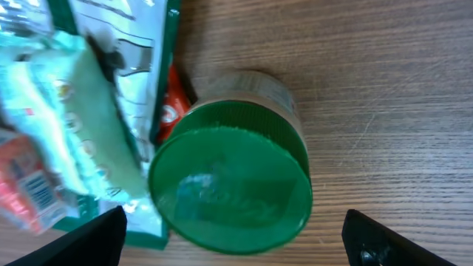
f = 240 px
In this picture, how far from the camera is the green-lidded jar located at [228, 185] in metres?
0.09 m

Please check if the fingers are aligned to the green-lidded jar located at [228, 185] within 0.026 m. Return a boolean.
true

